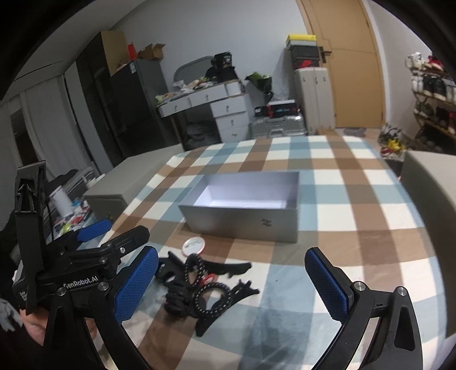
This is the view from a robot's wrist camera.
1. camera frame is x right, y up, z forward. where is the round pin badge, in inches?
(-2.4, -3.1, 11.0)
